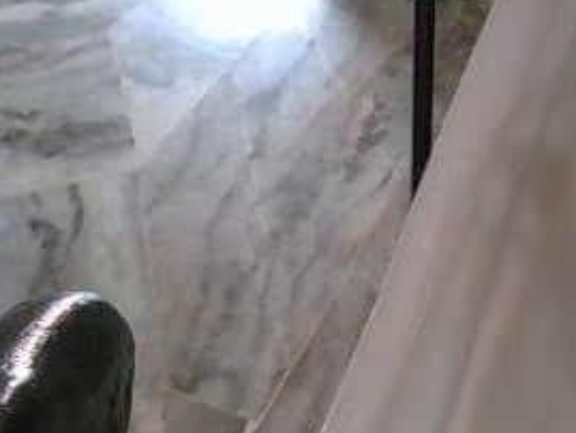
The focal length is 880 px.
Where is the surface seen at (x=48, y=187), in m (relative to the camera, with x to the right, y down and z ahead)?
(-0.286, -0.032, 1.069)

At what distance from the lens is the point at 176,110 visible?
1148 millimetres

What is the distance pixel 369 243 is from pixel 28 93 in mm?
525

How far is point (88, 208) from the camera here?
3.405 feet

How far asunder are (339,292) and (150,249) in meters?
0.221

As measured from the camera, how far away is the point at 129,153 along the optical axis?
3.608 feet

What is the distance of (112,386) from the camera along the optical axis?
9.2 cm

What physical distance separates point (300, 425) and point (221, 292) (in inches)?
7.30

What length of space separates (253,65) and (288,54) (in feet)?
0.165

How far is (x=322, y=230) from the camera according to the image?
985 mm

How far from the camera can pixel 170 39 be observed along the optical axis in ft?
4.115

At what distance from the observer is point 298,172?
3.454 ft

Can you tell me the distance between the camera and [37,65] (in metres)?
1.237

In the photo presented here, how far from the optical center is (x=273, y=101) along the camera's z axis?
1147mm

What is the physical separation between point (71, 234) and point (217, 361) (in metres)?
0.253

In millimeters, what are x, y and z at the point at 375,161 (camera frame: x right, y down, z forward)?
(107, -65, 1054)

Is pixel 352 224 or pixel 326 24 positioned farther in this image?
pixel 326 24

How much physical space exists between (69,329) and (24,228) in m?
0.977

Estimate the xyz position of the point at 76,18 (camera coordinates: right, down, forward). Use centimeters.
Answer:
(-30.3, -28.3, 130.7)

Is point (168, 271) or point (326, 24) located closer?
point (168, 271)
